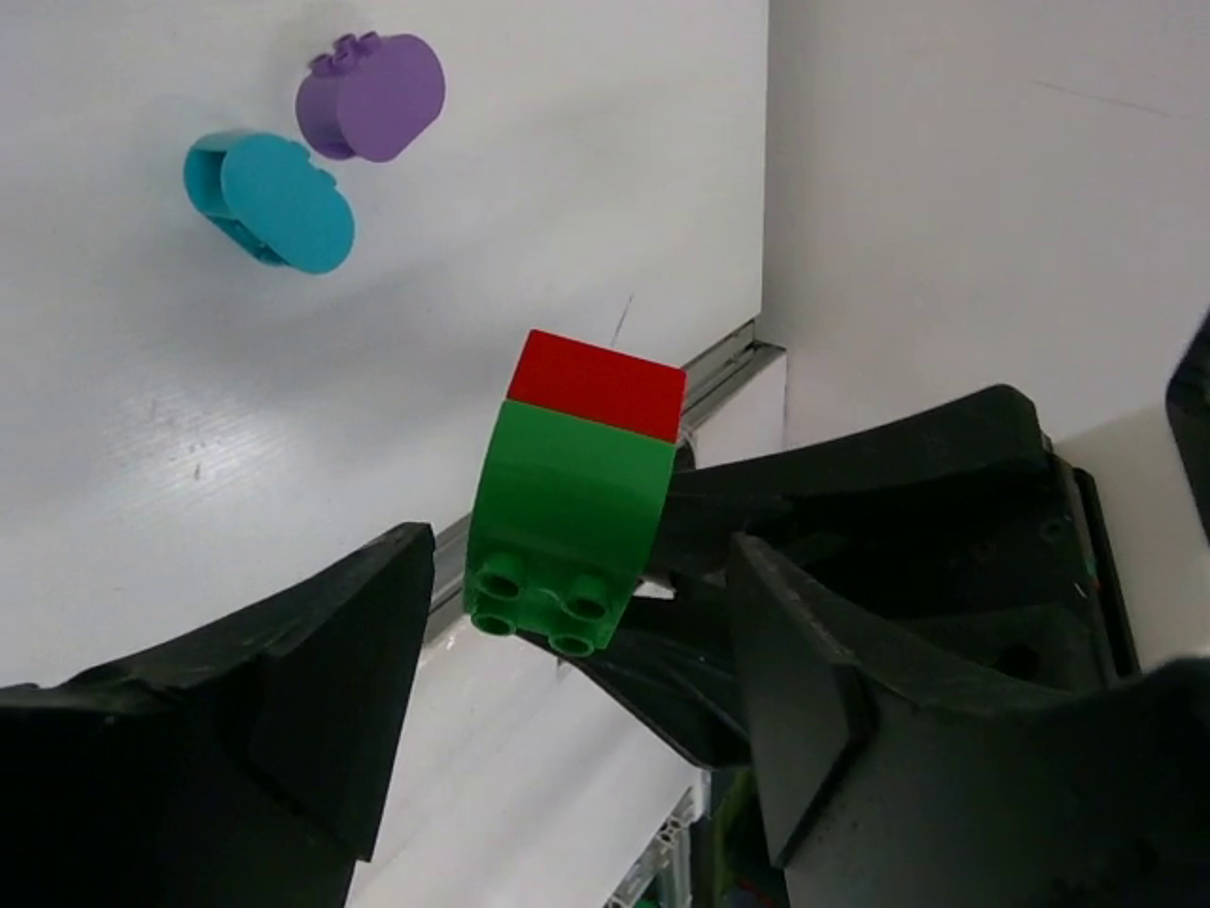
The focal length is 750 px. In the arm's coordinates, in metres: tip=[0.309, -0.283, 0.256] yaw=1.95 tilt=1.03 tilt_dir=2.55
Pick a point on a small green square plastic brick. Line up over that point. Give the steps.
Small green square plastic brick: at (570, 502)
Going straight down, the gripper lands at: (83, 365)
Gap right in the image ≈ -0.010 m, after correcting for the viewing angle (in raw pixels, the point is right of the landing spot)
Gap up in the image ≈ 0.015 m, after correcting for the viewing angle (in raw pixels, the point is below the landing spot)
Image right, in the arm's axes = (cos(yaw), sin(yaw)) = (cos(1.95), sin(1.95)) = (-0.370, 0.929)
Image up, in the arm's axes = (-sin(yaw), cos(yaw)) = (-0.929, -0.370)
Move = gap right × image right + gap up × image up = -0.010 × (-0.370, 0.929) + 0.015 × (-0.929, -0.370) = (-0.010, -0.015) m
New position = tip + move = (0.309, -0.283) + (-0.010, -0.015) = (0.299, -0.298) m
Length of the move = √((-0.010)² + (-0.015)²) = 0.018 m
Lined up already (within 0.02 m)? 0.018 < 0.02, so yes
